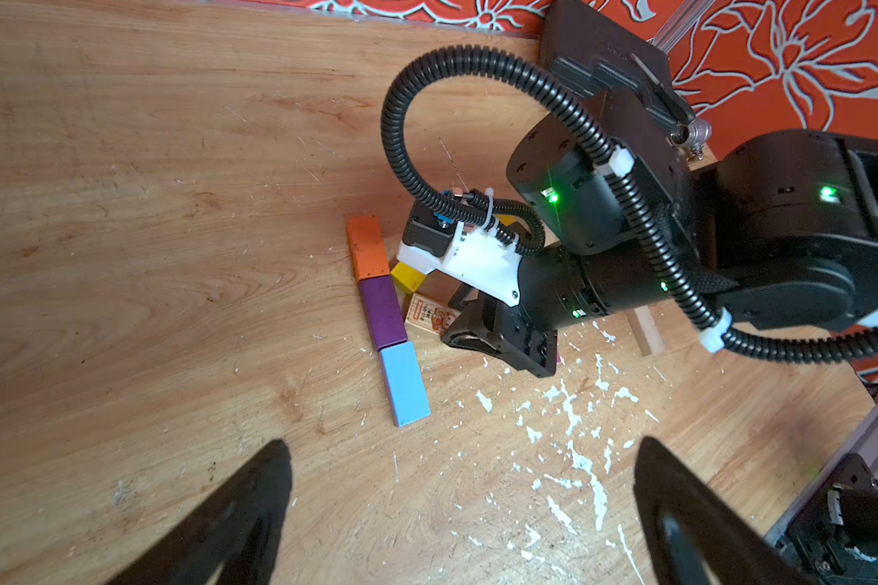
Right now, the light blue block located at (408, 395) is 222 millimetres from the gripper tips.
Right now, the magenta block located at (382, 309) is 243 millimetres from the gripper tips.
